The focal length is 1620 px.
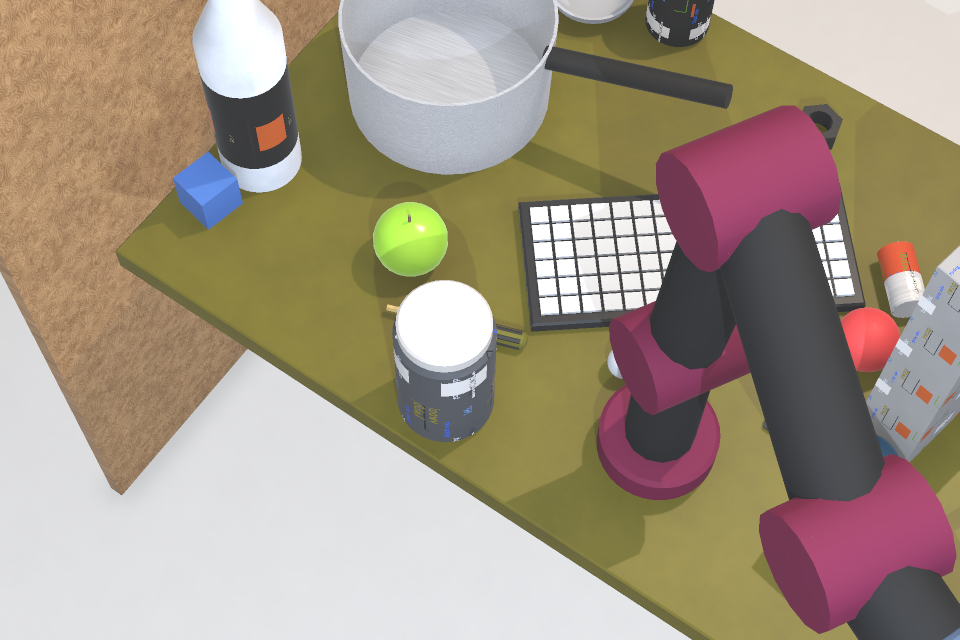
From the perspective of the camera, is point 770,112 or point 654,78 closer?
point 770,112

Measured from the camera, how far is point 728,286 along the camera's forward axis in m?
0.983

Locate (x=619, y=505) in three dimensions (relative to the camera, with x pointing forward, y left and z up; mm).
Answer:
(1373, -118, -157)

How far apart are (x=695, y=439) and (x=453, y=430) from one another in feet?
0.670

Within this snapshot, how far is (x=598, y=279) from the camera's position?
145.9 centimetres

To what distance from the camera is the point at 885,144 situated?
154.7 cm

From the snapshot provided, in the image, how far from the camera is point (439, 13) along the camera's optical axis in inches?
63.38

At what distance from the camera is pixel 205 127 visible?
193.3 centimetres

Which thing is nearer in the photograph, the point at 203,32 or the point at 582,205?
the point at 203,32

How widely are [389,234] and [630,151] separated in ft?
0.863

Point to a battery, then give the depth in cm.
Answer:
(901, 277), 144.3 cm

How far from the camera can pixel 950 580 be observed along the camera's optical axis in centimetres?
134.5

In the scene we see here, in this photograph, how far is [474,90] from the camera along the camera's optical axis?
1567 millimetres

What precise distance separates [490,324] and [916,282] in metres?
0.412

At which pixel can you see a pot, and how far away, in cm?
[471, 69], 157.8 cm

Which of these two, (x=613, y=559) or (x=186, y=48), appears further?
(x=186, y=48)

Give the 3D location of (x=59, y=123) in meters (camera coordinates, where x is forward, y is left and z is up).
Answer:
(1.661, 0.431, 0.201)

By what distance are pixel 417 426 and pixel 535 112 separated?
32.9 centimetres

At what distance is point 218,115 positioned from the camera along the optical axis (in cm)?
141.9
